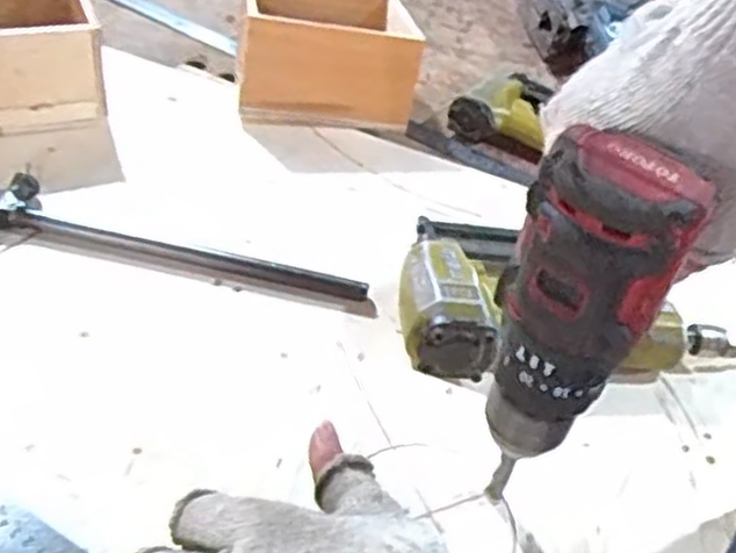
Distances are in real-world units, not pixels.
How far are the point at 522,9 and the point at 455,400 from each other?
73.1cm

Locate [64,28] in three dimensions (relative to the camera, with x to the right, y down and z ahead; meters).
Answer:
(-0.256, -0.209, 0.703)

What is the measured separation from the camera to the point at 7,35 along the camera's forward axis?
0.689 metres

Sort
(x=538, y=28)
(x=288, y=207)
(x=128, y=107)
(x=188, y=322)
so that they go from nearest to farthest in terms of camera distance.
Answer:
(x=188, y=322)
(x=288, y=207)
(x=128, y=107)
(x=538, y=28)

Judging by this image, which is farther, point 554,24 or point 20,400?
point 554,24

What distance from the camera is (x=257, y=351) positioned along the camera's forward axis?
1.951ft

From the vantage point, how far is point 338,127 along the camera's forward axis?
800 mm

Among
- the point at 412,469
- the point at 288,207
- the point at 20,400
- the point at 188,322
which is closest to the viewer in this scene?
the point at 412,469

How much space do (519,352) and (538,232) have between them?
56 mm

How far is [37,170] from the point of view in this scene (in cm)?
70.8

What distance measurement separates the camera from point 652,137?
0.313m

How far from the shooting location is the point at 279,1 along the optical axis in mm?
859

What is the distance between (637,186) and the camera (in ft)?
0.939

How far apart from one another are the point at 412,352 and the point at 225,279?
15.9 centimetres

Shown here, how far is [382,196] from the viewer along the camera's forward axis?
73.3 cm

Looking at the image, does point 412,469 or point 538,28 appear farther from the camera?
point 538,28

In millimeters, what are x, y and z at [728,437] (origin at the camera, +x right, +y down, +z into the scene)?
(251, 112, 591)

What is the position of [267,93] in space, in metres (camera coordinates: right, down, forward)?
(-0.093, -0.170, 0.777)

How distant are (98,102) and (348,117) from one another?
23.0 cm

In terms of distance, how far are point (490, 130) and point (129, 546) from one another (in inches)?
21.53

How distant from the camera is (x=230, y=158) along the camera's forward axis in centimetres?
75.2

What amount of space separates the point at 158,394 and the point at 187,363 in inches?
1.34

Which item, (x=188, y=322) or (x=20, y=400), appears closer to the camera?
(x=20, y=400)
